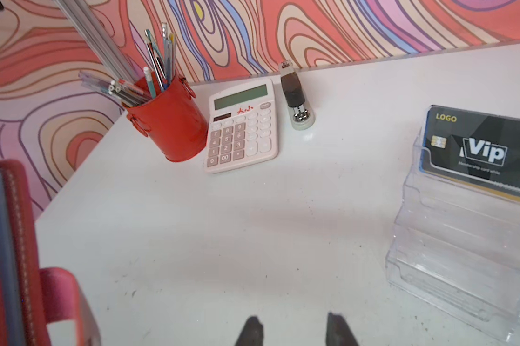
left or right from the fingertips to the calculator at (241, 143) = left
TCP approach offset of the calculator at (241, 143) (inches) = 14.7
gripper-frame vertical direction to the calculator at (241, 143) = down
